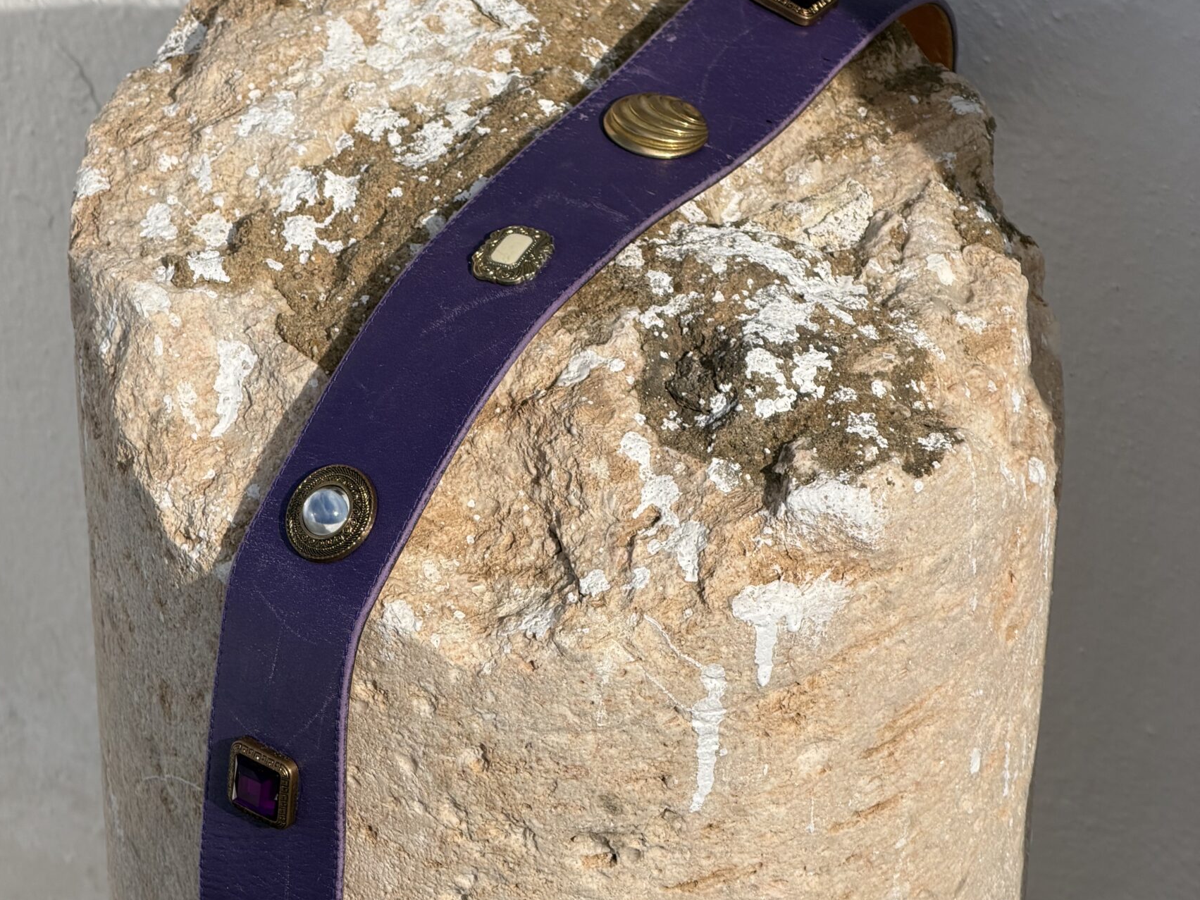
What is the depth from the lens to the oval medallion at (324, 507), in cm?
142.4
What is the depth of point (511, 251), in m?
1.445
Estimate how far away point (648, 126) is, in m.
1.476
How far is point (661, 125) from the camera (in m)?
1.476
